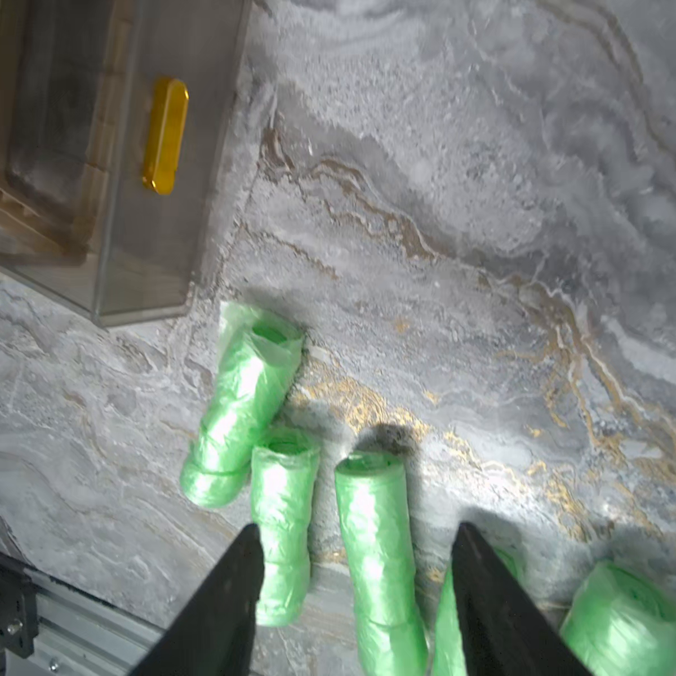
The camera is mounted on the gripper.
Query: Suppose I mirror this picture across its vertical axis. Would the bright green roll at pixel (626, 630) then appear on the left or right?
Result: left
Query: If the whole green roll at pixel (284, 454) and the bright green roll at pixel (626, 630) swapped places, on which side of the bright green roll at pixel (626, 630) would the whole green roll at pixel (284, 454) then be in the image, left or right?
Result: right
